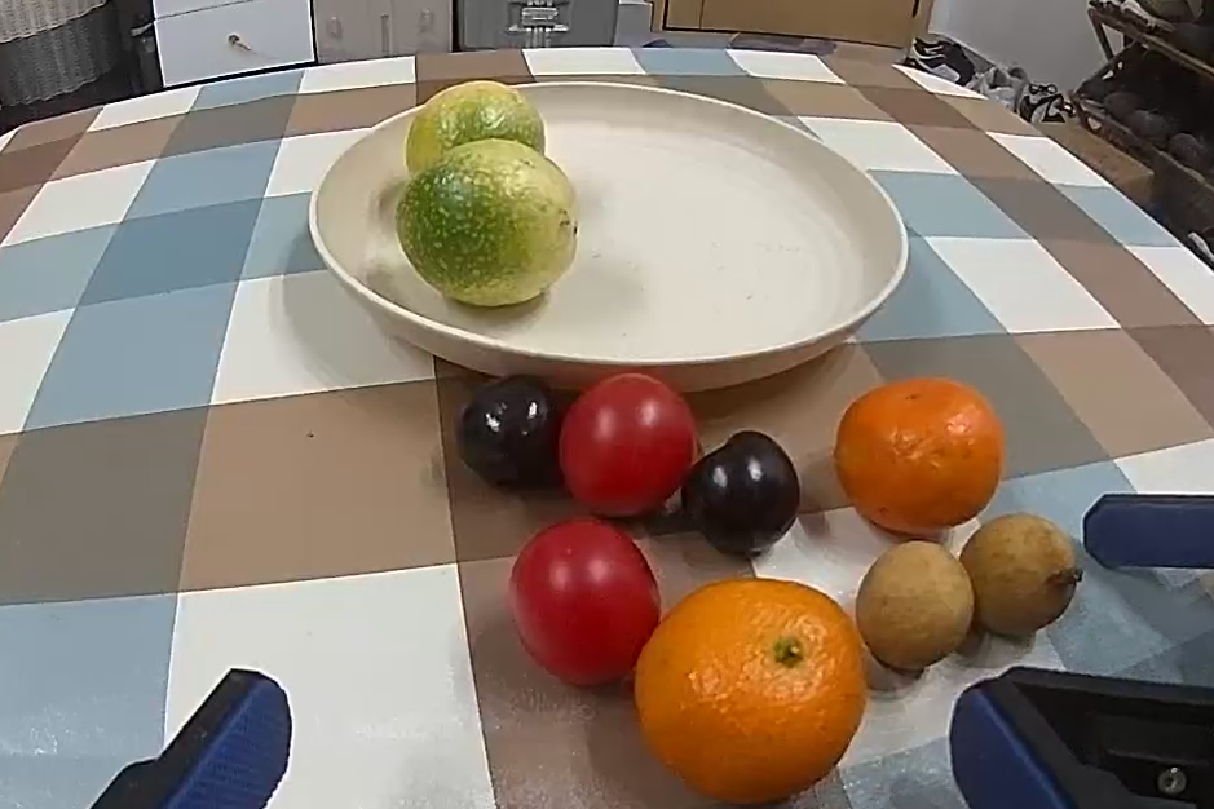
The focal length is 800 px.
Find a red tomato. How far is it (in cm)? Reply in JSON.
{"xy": [587, 605], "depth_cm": 16.7}
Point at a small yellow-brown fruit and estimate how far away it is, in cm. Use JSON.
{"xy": [910, 598], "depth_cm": 18.1}
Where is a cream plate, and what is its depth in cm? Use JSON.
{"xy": [738, 248], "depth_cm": 32.9}
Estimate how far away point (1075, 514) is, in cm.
23.7
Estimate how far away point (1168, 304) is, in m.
0.354
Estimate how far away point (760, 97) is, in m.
0.490
